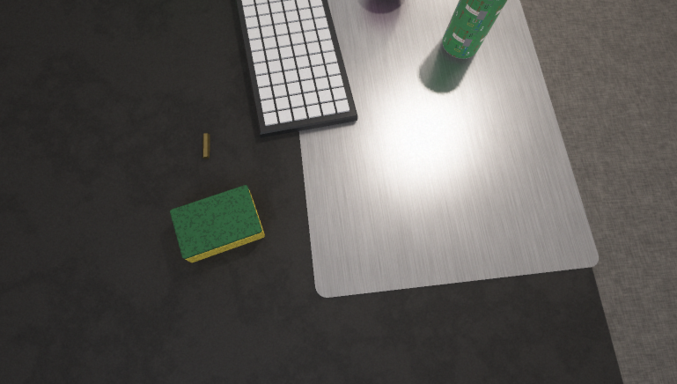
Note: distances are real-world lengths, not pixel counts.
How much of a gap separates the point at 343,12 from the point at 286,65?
132mm

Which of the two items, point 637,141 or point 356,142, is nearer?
point 356,142

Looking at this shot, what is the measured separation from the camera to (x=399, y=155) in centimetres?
55.9

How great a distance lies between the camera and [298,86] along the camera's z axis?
56.3 cm

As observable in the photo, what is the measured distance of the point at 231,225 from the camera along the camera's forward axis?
0.483 m

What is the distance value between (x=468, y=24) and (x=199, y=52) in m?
0.363

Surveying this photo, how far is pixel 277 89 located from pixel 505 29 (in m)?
0.349

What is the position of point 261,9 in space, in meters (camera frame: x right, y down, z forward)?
(-0.108, -0.257, 0.598)

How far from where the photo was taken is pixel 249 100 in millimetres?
573

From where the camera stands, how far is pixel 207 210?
487 mm

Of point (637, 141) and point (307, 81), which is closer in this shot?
point (307, 81)

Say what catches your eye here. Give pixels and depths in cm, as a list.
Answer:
- keyboard (292, 57): 58.0 cm
- sponge (217, 224): 48.3 cm

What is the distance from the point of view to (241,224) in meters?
0.484

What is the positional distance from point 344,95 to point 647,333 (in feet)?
3.596

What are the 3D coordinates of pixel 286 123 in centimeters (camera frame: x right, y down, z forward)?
(-6.8, -8.8, 54.8)

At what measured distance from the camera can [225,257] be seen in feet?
1.658

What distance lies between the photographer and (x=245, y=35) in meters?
0.587

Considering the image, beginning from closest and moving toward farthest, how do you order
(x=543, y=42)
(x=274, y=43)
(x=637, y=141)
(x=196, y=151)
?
(x=196, y=151) < (x=274, y=43) < (x=637, y=141) < (x=543, y=42)
